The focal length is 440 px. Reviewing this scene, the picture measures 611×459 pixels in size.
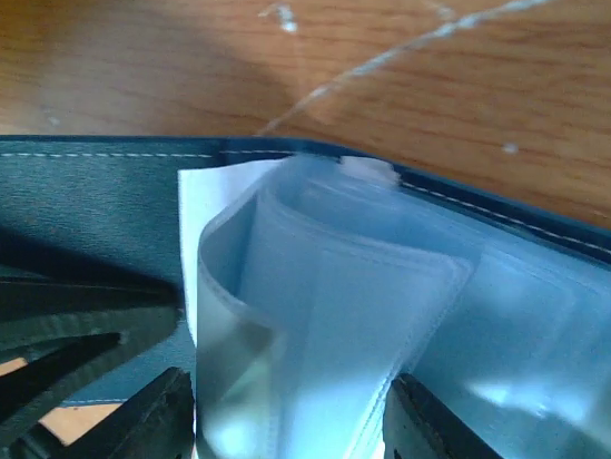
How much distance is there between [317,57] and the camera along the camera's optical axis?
95mm

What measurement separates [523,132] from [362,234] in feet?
0.116

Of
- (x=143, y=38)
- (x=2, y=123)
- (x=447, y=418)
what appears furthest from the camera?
(x=2, y=123)

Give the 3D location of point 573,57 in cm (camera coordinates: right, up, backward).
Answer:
(4.4, 2.8, -7.3)

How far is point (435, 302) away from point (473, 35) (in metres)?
0.051

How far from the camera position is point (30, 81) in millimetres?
156

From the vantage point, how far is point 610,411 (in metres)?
0.081

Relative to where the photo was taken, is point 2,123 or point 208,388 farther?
point 2,123

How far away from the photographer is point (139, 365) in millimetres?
133

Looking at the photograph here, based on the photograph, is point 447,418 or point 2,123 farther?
point 2,123

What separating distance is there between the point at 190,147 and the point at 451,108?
0.054m

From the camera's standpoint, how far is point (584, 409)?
8.3 centimetres

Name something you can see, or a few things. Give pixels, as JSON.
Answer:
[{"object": "curled clear sleeve", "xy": [309, 310]}]

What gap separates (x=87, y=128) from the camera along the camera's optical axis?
14.6 centimetres

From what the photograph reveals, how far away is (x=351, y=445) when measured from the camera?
10.0cm

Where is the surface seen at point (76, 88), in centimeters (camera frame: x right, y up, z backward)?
(-7.7, 4.7, -14.3)

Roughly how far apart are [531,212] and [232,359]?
64mm

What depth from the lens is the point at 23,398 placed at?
0.108 metres
